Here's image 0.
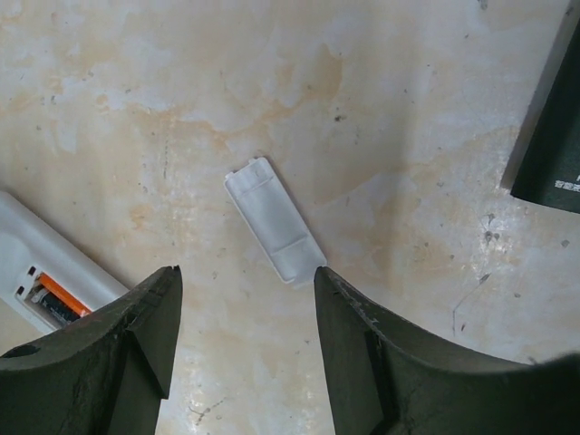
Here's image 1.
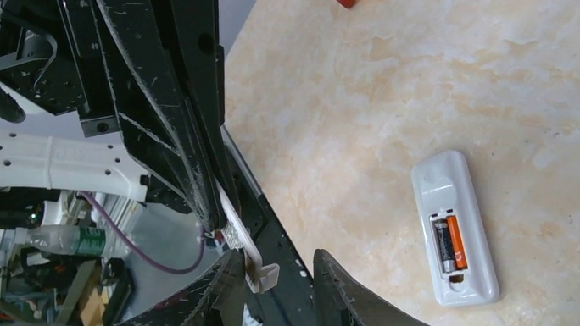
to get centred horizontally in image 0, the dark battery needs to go right.
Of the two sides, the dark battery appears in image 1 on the right.
